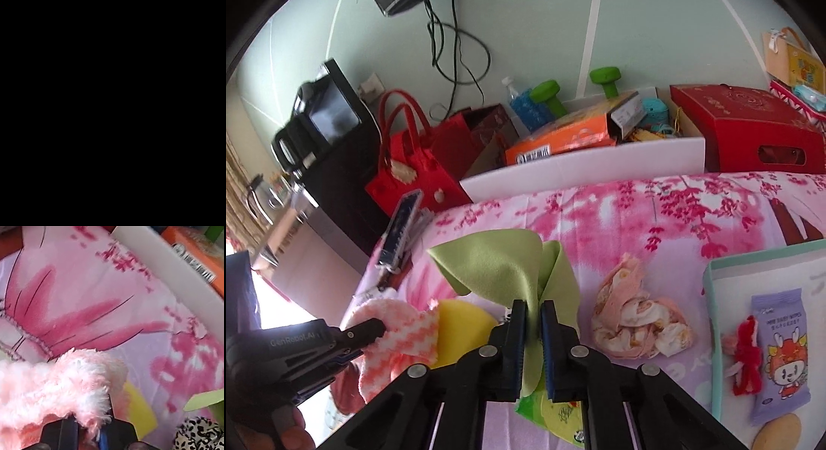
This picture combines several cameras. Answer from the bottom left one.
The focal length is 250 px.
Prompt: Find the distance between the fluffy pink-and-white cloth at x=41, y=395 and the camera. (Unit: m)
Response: Approximately 0.106 m

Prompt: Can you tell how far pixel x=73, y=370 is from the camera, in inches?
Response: Approximately 4.4 in

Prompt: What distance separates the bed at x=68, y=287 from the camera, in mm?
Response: Approximately 256 mm

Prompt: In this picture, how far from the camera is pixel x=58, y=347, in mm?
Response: Approximately 221 mm

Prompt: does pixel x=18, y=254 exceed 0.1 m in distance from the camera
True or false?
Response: True

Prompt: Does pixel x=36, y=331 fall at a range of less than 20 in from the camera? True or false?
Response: True

